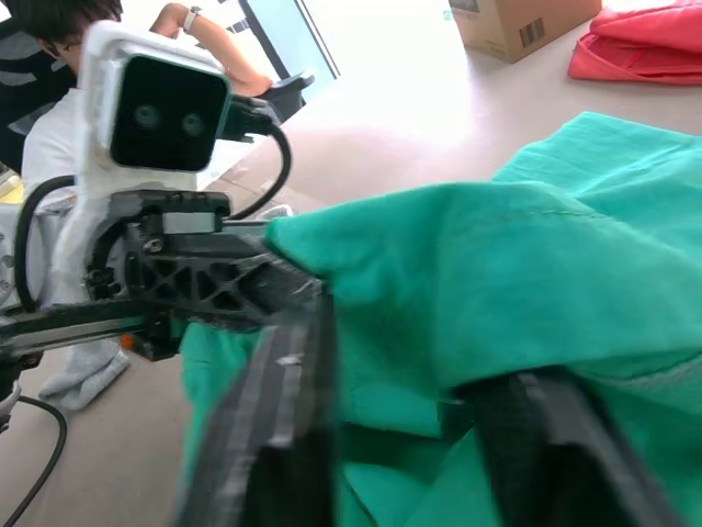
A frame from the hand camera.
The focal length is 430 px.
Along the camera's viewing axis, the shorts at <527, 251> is 0.07 meters out.
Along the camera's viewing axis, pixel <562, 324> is 0.06 meters out.
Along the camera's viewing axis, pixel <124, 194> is 0.15 meters out.
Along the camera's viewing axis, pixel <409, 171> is 0.37 meters out.
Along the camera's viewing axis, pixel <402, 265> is 0.09 meters out.
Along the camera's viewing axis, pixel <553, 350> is 0.06 meters out.
